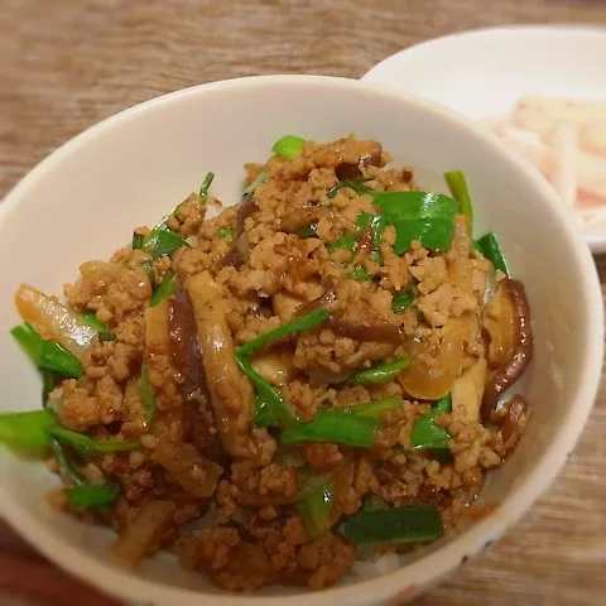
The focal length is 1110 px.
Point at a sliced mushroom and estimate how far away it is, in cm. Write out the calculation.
Position in the image: (222, 366)
Edge pixels: (200, 274), (244, 456)
Apparent size = √((244 − 200)² + (456 − 274)²) = 187 px
Actual size ≈ 4.3 cm
Depth = focal length × actual size ÷ apparent size = 1110 × 4.3 ÷ 187 = 25.5 cm
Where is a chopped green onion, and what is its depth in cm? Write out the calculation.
Position in the image: (394, 525)
Edge pixels: (344, 529), (441, 522)
Apparent size = √((441 − 344)² + (529 − 522)²) = 97 px
Actual size ≈ 2.2 cm
Depth = focal length × actual size ÷ apparent size = 1110 × 2.2 ÷ 97 = 25.2 cm
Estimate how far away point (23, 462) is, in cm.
26.1
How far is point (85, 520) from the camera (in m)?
0.258
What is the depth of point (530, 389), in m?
0.274
